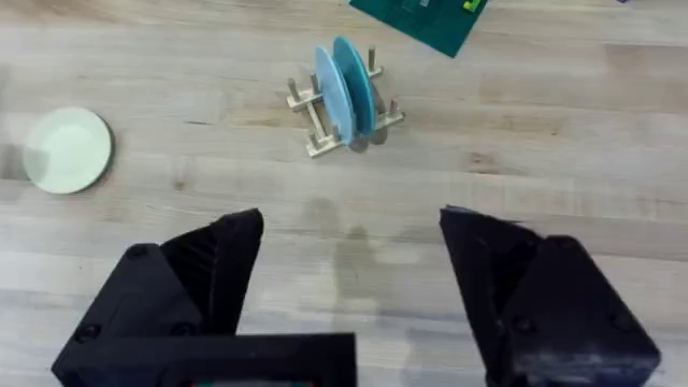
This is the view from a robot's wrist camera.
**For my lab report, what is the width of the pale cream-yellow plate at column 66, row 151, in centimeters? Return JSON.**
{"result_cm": 13}

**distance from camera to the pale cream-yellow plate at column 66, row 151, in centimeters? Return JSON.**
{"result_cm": 51}

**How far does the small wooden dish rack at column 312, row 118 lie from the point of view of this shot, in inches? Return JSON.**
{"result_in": 20}

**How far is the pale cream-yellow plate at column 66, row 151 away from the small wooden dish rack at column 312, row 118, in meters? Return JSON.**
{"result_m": 0.32}

